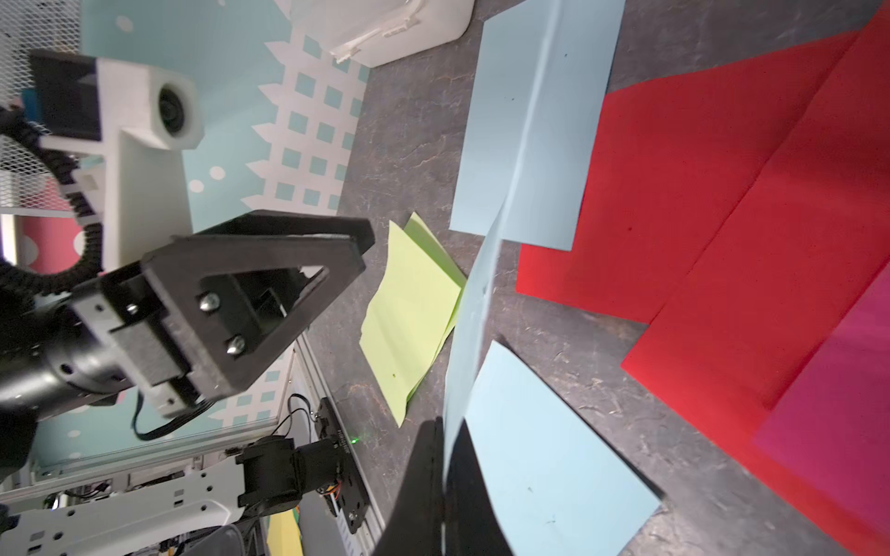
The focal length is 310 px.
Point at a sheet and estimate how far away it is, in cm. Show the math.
Pixel: (690, 134)
Opposite edges: (604, 103), (738, 200)
Size in pixels = sqrt((738 - 604)^2 + (200 - 103)^2) = 165 px
Real size ≈ 10.6 cm
Depth = focal length * real size / size in pixels = 310 * 10.6 / 165 = 19.9 cm
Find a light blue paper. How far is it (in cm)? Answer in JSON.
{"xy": [542, 218], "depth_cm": 26.6}
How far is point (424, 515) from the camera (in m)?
0.062
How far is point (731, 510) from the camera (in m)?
0.169
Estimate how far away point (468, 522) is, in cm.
6.2
